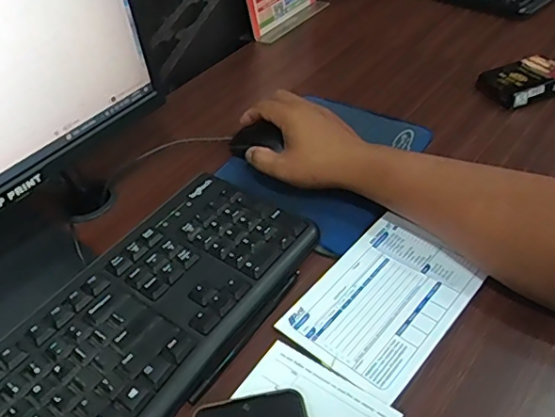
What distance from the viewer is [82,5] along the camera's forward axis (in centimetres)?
46.4

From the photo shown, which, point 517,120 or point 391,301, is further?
point 517,120

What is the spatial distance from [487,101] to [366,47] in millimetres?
264

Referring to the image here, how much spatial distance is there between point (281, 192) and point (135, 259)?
162mm

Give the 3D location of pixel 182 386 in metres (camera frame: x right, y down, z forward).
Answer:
(-0.068, 0.128, 0.397)

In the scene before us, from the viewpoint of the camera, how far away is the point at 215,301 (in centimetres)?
44.2

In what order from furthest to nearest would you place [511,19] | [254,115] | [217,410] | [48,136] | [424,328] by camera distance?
[511,19] → [254,115] → [48,136] → [424,328] → [217,410]

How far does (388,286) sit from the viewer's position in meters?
0.464

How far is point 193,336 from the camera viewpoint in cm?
42.0

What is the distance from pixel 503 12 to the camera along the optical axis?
0.821 m

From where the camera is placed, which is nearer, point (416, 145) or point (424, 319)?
point (424, 319)

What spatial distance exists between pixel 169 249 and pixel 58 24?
21.3cm

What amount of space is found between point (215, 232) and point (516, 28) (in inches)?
24.72

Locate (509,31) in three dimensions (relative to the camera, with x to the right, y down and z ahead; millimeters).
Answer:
(364, -278, 857)

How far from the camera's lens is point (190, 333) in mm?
422

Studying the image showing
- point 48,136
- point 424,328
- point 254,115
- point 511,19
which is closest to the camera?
point 424,328

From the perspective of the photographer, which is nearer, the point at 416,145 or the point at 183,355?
the point at 183,355

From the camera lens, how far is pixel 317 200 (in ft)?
1.779

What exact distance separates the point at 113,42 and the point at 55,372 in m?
0.288

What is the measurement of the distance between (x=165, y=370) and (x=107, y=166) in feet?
0.937

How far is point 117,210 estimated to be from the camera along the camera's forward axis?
0.569m

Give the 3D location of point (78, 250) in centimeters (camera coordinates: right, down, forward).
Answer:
(-18.3, 3.9, 50.3)

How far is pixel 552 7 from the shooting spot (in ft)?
2.740
